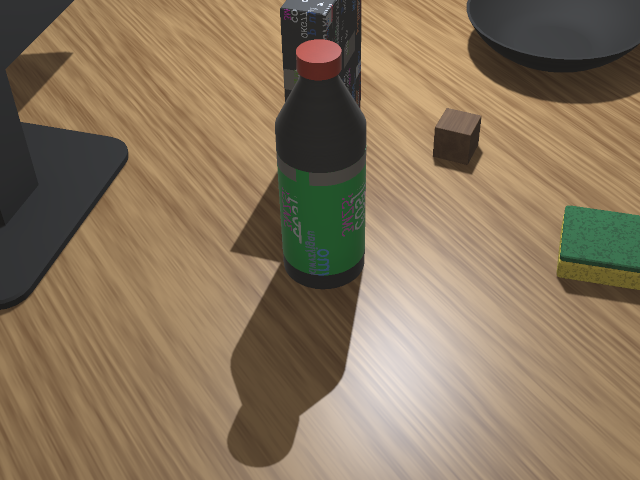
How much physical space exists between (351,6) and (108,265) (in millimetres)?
288

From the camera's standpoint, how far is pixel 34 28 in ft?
2.636

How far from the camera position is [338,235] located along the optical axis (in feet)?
2.238

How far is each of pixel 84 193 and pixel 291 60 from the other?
0.698 ft

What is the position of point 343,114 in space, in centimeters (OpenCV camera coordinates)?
(1.6, -8.4, 62.7)

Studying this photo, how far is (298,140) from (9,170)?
27.0 cm

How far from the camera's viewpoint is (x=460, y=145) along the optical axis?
81.7cm

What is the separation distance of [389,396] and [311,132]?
0.616ft

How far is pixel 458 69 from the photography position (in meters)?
0.944

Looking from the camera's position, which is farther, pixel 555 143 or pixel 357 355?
pixel 555 143

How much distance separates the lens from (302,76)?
61.4 centimetres

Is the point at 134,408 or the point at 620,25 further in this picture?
the point at 620,25

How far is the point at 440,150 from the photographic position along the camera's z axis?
2.721 ft

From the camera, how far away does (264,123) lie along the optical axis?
88.2cm

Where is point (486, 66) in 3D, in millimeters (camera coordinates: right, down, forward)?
(169, -176, 947)

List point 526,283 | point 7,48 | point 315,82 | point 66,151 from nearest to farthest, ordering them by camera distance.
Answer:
1. point 315,82
2. point 526,283
3. point 7,48
4. point 66,151

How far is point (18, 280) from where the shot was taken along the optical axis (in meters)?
0.717
